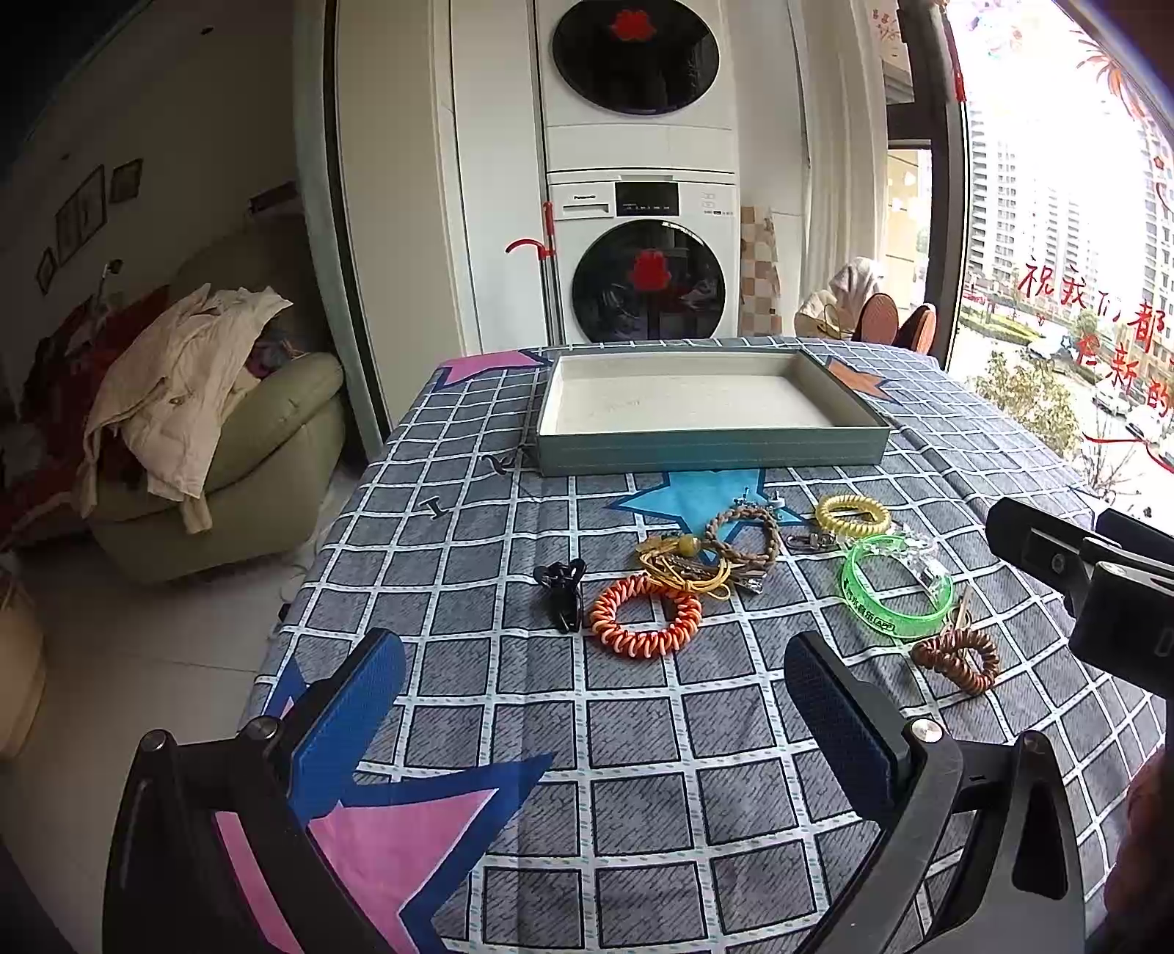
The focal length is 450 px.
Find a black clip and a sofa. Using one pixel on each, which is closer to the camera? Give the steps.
Black clip: at (560, 587), depth: about 22.9 cm
Sofa: at (243, 456), depth: about 79.7 cm
Compare the depths: 22.9 < 79.7
Closer: black clip
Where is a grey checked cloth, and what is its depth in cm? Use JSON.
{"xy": [660, 792], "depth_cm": 15.3}
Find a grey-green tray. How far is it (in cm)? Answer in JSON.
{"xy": [704, 448], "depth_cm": 32.7}
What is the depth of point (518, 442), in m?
0.40
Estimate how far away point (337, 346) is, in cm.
106.5
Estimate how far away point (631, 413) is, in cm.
42.1
